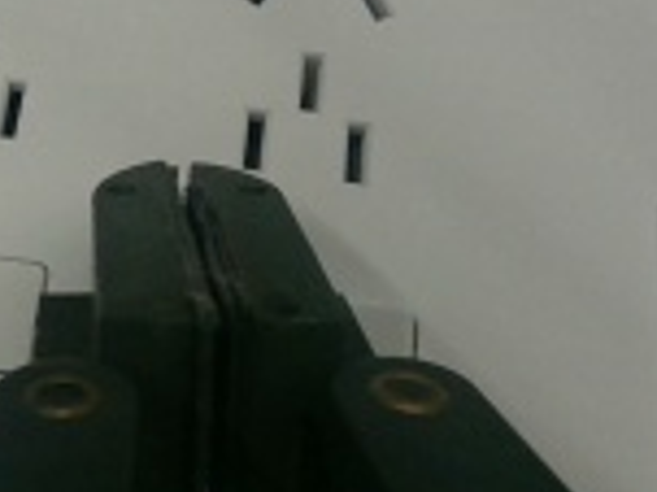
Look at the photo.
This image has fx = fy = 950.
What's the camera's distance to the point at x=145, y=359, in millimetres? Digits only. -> 73
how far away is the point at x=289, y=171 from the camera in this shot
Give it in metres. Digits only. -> 0.120
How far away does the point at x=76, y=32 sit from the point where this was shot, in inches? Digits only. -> 4.7
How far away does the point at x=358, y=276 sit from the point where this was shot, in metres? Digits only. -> 0.117
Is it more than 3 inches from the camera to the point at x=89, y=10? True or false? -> True.
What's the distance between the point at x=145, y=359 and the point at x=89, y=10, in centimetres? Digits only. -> 6.5
